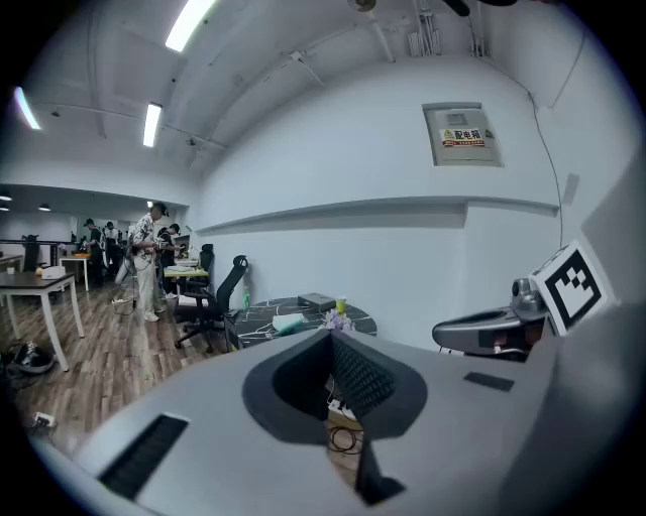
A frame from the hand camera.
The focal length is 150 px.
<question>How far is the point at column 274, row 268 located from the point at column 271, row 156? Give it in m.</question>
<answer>about 1.25 m</answer>
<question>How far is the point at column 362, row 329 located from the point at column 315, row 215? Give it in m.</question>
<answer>about 0.99 m</answer>
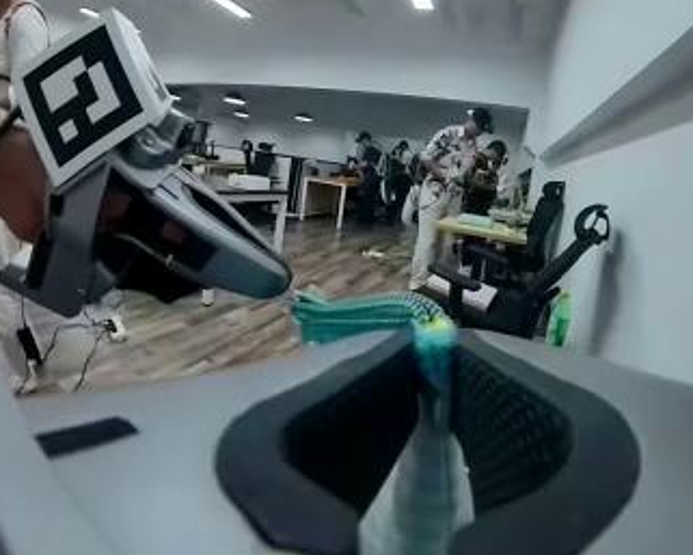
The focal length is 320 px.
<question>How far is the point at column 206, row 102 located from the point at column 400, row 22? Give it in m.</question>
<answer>about 3.83 m</answer>
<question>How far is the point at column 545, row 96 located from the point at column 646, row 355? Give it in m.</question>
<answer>about 3.50 m</answer>
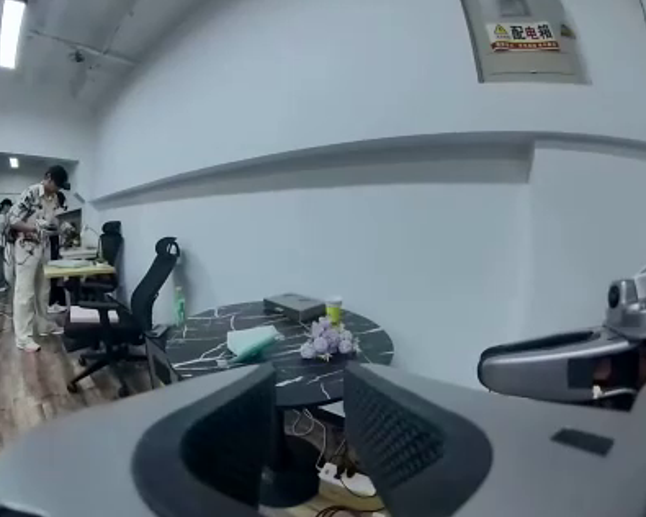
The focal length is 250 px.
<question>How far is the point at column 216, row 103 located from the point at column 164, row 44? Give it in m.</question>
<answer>about 1.41 m</answer>
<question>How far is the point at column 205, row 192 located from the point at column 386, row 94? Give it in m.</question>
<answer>about 1.33 m</answer>
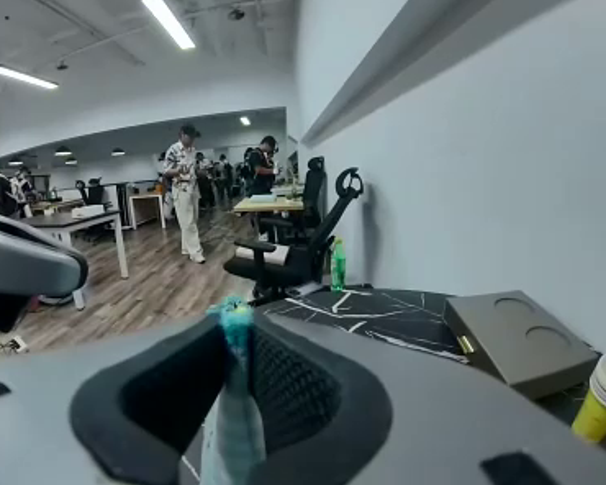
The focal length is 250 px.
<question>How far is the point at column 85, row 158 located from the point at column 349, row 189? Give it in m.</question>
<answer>about 5.35 m</answer>
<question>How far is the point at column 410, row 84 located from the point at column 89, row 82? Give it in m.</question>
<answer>about 5.16 m</answer>
